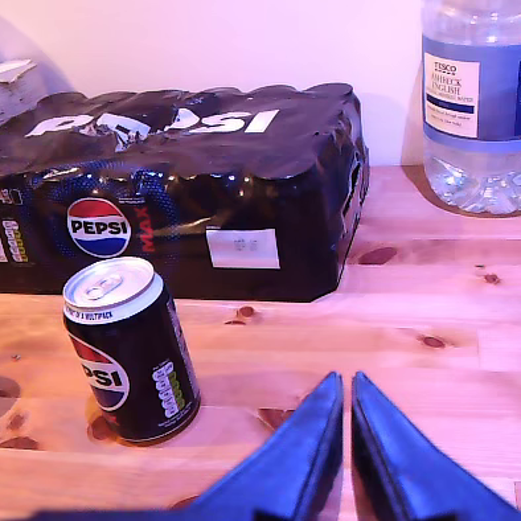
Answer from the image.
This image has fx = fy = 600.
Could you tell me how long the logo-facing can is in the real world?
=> 125 mm
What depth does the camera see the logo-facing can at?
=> 360 mm
